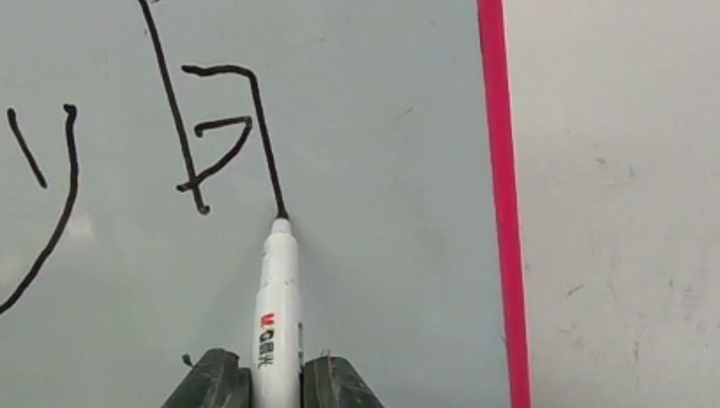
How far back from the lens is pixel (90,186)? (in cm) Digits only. 18.5
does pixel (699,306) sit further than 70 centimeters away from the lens No.
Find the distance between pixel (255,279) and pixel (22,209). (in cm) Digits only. 6.1
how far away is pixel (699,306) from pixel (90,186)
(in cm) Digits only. 26.8
